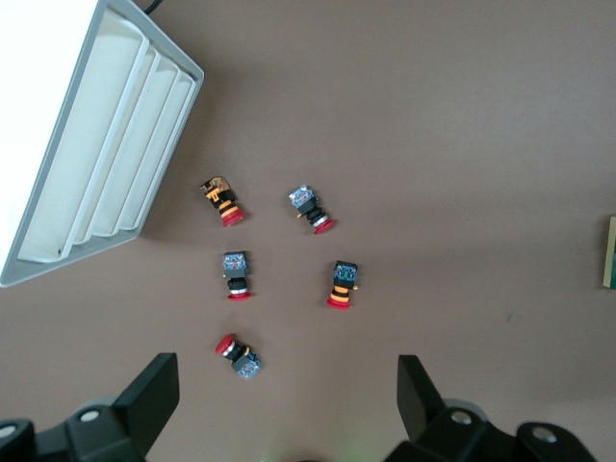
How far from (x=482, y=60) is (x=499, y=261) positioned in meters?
0.33

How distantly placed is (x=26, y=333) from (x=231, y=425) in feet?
1.29

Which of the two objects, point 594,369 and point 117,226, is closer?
point 117,226

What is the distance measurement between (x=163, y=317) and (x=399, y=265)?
41.5cm

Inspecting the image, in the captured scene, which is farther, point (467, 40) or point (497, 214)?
point (497, 214)

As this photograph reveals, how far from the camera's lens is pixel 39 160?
31.7cm

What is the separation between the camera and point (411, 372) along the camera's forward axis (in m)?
0.13

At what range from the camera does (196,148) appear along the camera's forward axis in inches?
23.46

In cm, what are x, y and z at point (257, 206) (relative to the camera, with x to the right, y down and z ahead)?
(-8.8, -4.7, 61.2)

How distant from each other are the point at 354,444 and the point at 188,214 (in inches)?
20.17

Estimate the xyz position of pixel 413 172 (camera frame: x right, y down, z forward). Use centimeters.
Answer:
(16.6, -10.1, 60.6)

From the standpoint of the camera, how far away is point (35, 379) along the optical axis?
0.66 m

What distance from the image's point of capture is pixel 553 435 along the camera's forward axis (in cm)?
9.4

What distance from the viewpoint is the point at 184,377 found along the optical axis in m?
0.66

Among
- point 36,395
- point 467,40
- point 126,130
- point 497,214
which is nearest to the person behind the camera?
point 126,130

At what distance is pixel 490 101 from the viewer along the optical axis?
58.9cm

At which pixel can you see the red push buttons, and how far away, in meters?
[240,357], 0.634 meters

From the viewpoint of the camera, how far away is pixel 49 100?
12.16 inches
